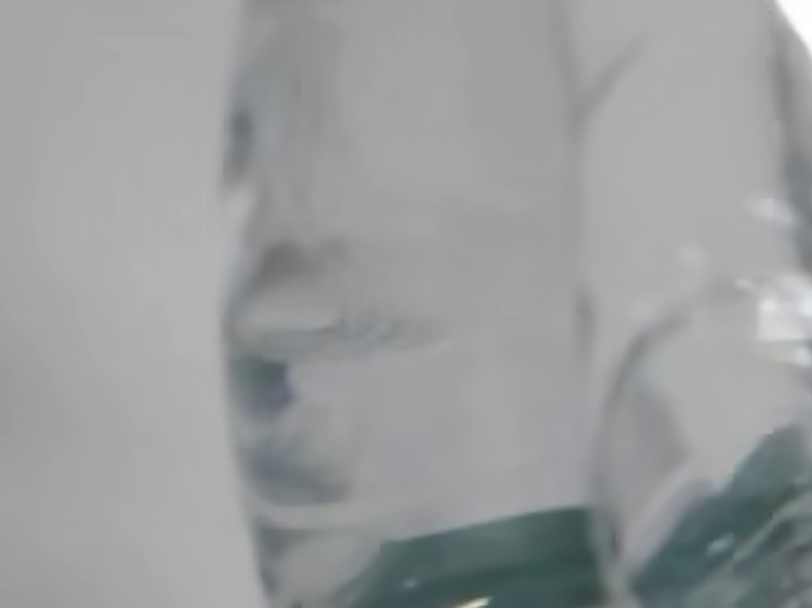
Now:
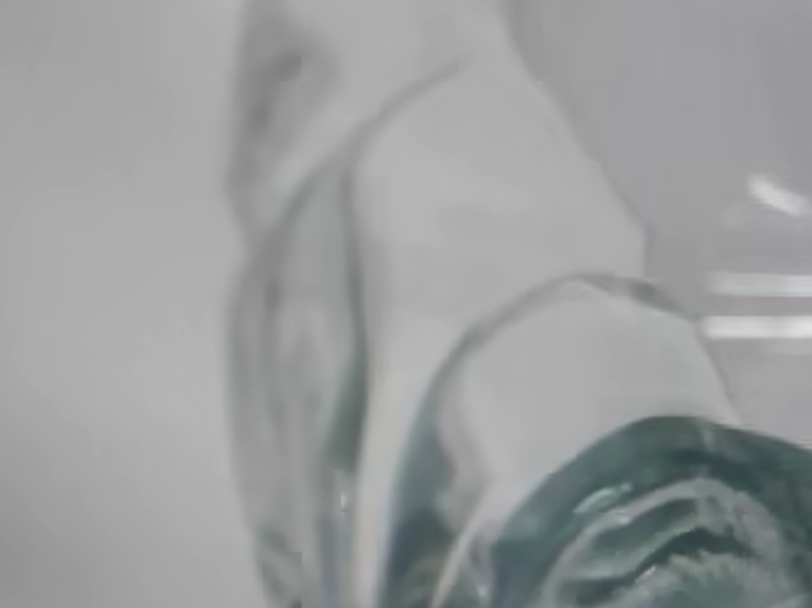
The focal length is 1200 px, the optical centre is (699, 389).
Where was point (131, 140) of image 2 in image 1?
out of view
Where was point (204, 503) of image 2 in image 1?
[113, 383]
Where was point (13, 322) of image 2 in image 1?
out of view
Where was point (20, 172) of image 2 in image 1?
out of view
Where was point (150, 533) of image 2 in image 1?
[52, 397]
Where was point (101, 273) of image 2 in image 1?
[83, 118]
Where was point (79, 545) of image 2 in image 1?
out of view
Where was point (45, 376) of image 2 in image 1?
out of view
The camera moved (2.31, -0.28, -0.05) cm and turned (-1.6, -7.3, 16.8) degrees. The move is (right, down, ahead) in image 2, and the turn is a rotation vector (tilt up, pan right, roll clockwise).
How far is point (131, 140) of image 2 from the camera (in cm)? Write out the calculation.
In image 1: out of view, so can't triangulate
Estimated depth ≈ 27.2 cm
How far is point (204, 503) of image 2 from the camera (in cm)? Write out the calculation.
In image 1: (113, 383)
Lens distortion: small
Corrected for the turn = (113, 383) rotated by (1.6, 7.3, -16.8) degrees = (308, 490)
Disparity in x = 308 − 204 = 104 px
Pixels from centre = 308 − 699 = -391 px
Depth = (focal length × move right − pixels from centre × move ahead) ÷ disparity = (1200 × 2.31 − (-391) × (-0.05)) ÷ 104 = (2772 − 19.55) ÷ 104 = 2752.45 ÷ 104 = 26.5 cm
